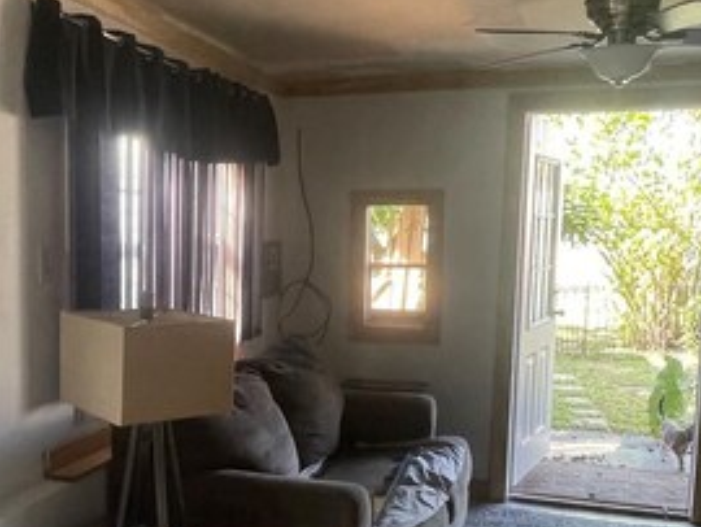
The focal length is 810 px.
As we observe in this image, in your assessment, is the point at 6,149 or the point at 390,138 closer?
the point at 6,149

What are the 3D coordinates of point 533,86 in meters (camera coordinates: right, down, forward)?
(0.88, -0.86, 4.27)

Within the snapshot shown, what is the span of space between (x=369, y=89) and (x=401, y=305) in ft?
3.80

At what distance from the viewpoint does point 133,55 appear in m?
2.68

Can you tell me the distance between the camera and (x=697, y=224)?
24.8 feet

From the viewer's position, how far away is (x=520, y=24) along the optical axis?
11.1 ft

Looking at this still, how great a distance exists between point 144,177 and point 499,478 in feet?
8.35

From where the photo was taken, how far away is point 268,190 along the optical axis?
4.44 metres

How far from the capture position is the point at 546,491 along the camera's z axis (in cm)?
458

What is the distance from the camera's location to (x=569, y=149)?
782 cm

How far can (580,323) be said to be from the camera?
8.06 m

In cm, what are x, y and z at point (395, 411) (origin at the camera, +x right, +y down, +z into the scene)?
(20, 70, 385)

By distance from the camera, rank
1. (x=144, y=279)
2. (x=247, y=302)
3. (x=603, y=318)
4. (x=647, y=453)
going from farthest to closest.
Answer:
(x=603, y=318) → (x=647, y=453) → (x=247, y=302) → (x=144, y=279)

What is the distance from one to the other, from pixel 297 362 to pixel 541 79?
6.09ft

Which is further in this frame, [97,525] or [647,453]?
[647,453]

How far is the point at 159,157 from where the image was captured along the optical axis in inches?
118

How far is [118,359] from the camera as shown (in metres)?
1.86

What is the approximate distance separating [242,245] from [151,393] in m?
2.07

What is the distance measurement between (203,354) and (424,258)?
8.45 ft

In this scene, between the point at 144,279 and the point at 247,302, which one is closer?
the point at 144,279

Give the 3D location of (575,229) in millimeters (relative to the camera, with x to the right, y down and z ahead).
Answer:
(2014, -281, 7860)

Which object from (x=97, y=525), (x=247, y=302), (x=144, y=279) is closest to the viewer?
(x=97, y=525)

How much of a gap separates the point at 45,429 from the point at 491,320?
2.59 meters
